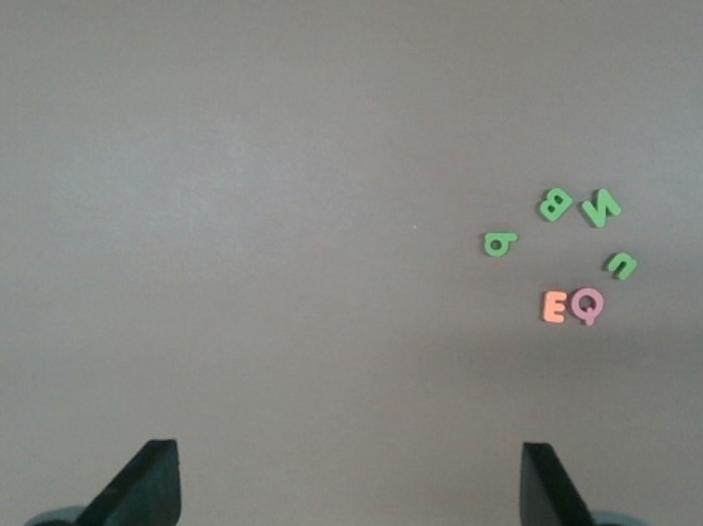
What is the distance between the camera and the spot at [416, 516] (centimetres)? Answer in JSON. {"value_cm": 62}
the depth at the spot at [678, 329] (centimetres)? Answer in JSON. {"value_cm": 59}
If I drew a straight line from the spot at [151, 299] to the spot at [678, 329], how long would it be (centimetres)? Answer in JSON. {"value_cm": 56}
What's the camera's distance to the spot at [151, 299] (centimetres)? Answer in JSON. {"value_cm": 63}
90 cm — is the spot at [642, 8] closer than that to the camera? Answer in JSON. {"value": true}
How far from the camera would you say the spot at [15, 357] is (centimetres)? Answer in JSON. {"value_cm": 65}
